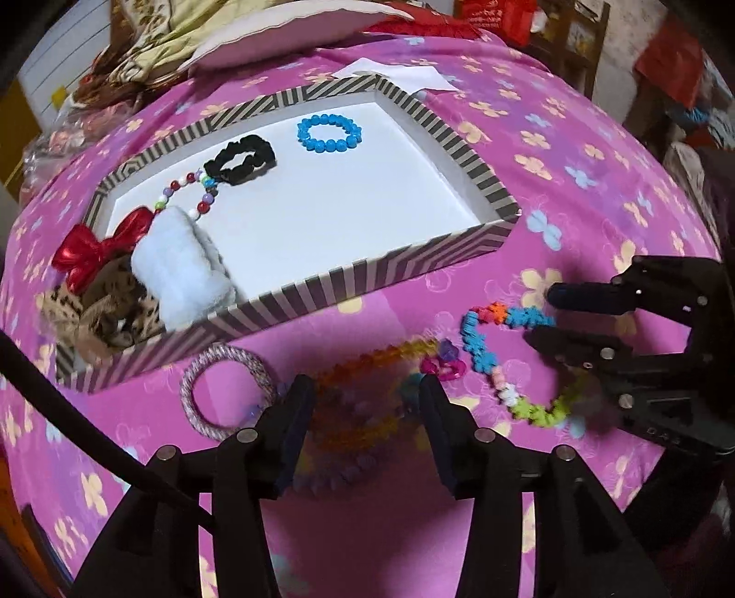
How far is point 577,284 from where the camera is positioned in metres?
0.14

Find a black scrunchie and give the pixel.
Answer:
(241,158)

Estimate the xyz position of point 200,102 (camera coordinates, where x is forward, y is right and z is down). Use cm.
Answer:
(30.0, -26.8, -32.8)

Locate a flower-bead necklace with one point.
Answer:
(500, 363)

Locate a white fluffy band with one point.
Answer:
[179,272]

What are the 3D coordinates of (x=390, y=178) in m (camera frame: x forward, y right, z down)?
(0.199, 0.017, -0.099)

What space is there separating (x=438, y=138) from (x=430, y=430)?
205 millimetres

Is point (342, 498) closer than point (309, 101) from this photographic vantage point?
Yes

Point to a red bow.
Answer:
[92,248]

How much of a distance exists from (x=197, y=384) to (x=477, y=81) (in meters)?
0.52

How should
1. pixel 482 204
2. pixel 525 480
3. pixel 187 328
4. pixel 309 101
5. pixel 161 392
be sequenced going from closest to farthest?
1. pixel 525 480
2. pixel 187 328
3. pixel 161 392
4. pixel 482 204
5. pixel 309 101

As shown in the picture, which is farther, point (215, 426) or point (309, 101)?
point (309, 101)

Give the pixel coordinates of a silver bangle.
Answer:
(225,391)

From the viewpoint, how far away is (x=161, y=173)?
21.7 centimetres

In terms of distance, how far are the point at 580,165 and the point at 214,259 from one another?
38.0 cm

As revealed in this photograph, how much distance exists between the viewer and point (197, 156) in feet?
0.73

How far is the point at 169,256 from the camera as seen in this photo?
124mm

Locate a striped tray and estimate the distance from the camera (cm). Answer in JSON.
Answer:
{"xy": [413, 264], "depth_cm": 14.5}

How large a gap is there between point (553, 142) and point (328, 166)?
277 mm

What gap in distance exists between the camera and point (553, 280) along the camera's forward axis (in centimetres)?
16.6

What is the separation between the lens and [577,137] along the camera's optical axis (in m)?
0.26

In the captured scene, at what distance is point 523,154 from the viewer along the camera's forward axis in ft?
0.74

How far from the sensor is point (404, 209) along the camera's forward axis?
186mm
